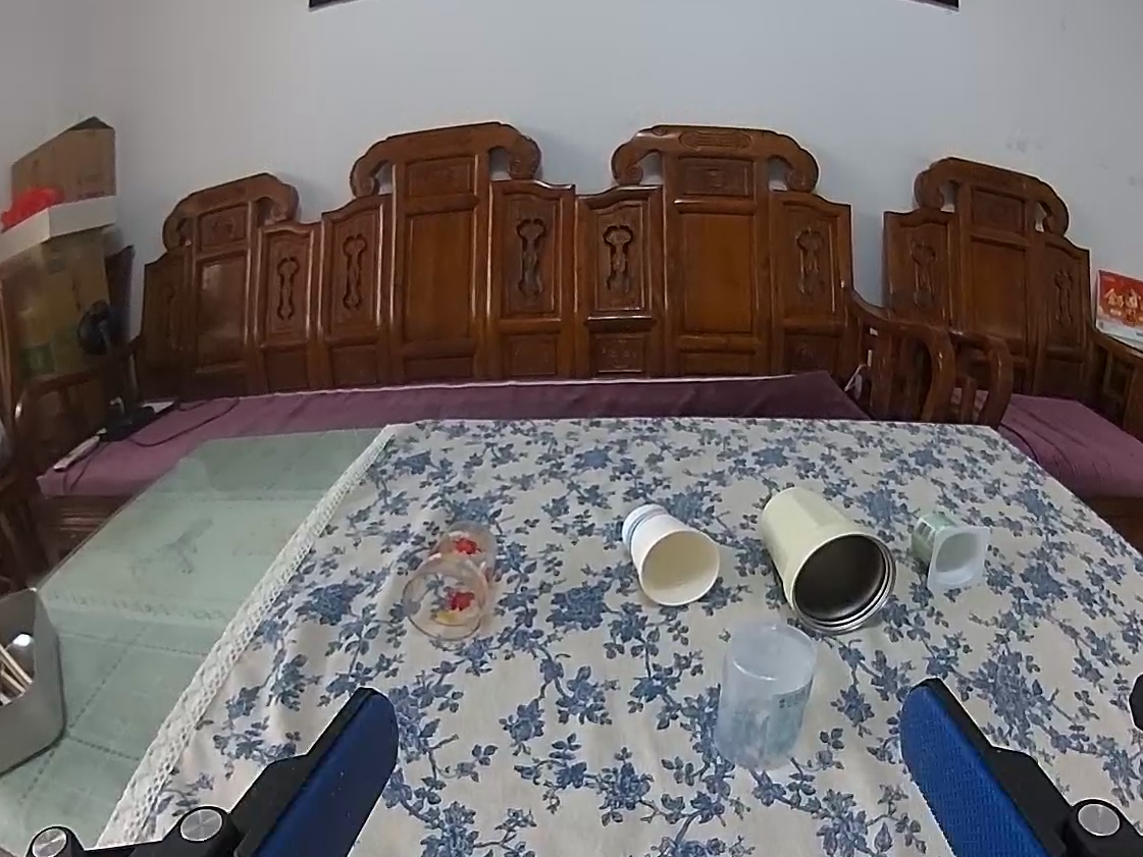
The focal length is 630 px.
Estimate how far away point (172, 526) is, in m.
0.65
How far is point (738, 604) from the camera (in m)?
0.54
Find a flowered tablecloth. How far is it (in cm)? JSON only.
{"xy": [612, 840], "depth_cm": 33.2}
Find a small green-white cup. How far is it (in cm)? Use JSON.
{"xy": [952, 548], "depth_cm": 54.4}
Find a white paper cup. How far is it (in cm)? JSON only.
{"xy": [674, 556], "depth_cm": 52.5}
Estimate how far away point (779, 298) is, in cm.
151.1
